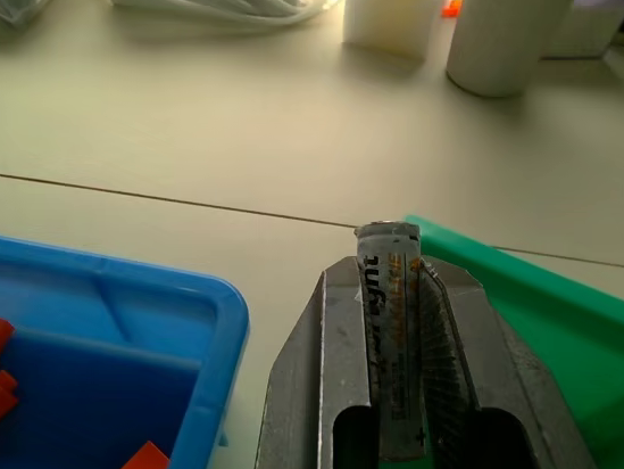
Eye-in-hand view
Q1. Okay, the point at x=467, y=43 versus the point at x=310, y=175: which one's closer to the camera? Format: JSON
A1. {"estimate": "point at x=310, y=175"}

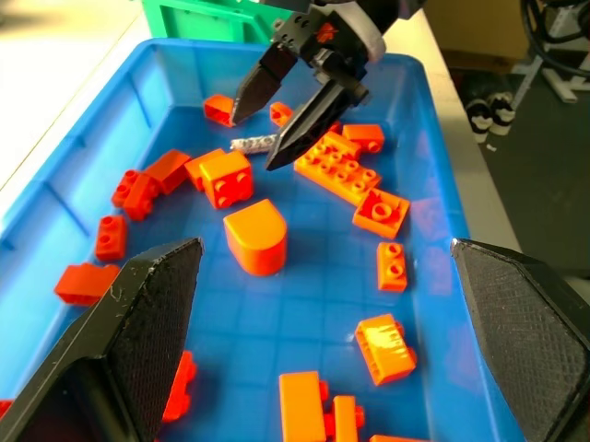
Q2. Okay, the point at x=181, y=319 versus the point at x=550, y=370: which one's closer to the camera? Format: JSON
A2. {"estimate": "point at x=550, y=370"}

